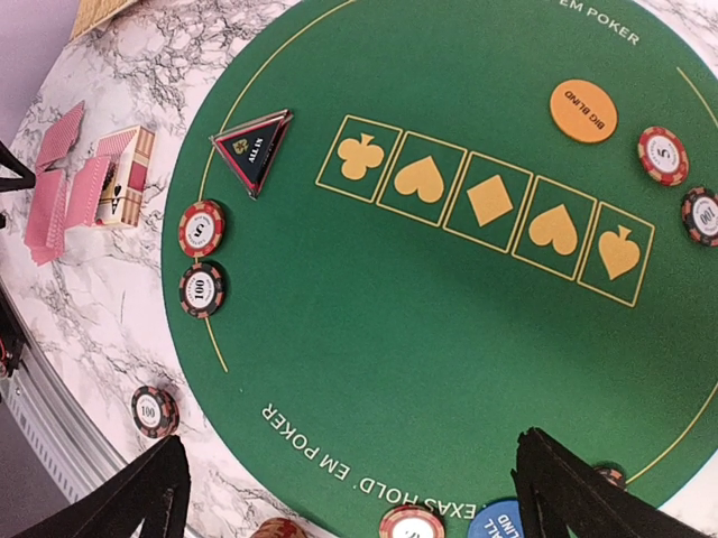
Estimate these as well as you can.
Would the centre of the photo get closer to the blue disc if the blue disc were nudged slightly leftward?
Answer:
yes
To put the blue disc at the image centre by sliding the object itself, should it move left or right?
Answer:
left
